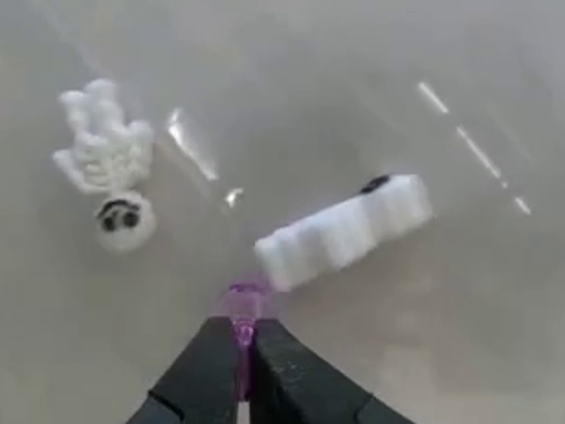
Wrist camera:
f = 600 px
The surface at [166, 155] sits 13 centimeters from the camera.
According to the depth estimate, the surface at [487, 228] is 13 centimeters from the camera.
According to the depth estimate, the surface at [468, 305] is 13 centimeters from the camera.
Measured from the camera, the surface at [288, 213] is 13 centimeters away.
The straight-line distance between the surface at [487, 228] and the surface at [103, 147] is 8 centimeters.
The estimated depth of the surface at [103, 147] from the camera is 13 centimeters.
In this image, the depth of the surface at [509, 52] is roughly 13 centimeters.
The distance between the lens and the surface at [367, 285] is 13 centimeters.
